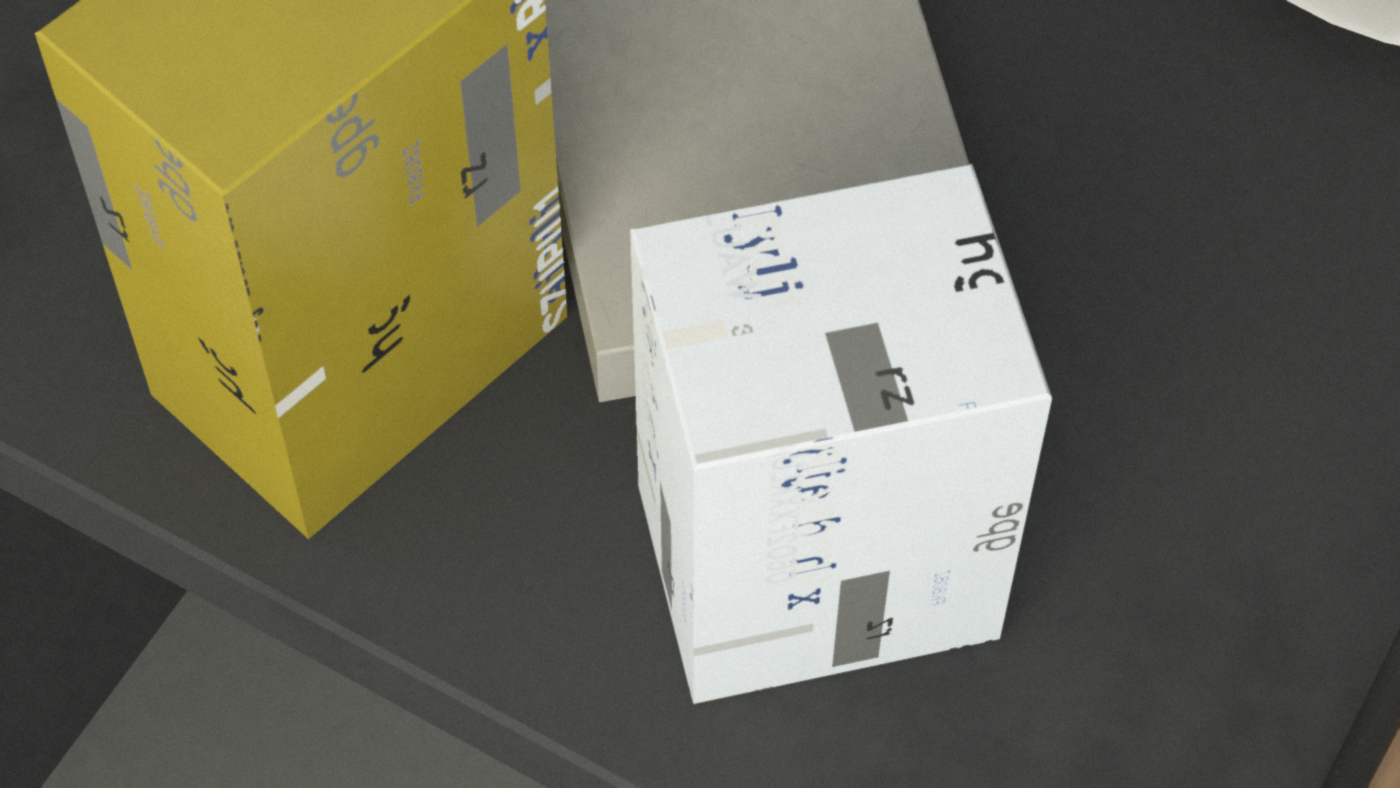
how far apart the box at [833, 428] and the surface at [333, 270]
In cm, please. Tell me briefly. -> About 12.5 cm apart.
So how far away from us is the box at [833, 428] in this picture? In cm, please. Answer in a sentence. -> It's about 60.6 cm away.
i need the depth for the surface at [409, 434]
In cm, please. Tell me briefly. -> Looks like 73.3 cm.
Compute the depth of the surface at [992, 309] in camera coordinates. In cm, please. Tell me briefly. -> Approximately 62.1 cm.
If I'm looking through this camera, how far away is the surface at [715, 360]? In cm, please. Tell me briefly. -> Approximately 61.4 cm.
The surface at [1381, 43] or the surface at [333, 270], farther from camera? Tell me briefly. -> Looks like the surface at [1381, 43].
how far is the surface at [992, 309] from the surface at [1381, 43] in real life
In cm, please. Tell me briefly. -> Somewhere around 24.2 cm.
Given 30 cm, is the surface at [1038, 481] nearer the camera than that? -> nope
